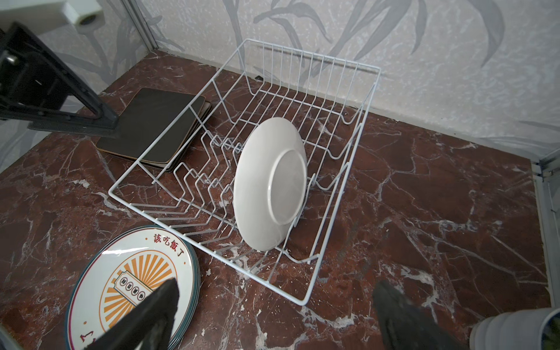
How far does the arm still need to advance before the fingertips are even with the top round plate at <146, 257>, in centimeters? -> 19.7 centimeters
left/right distance from the fingertips to the top round plate at <146, 257>
(in centimeters) -> left: 22.4 centimeters
Estimate the distance between the fingertips and the white plate at <271, 174>. (in centimeters) -> 17.9 centimeters
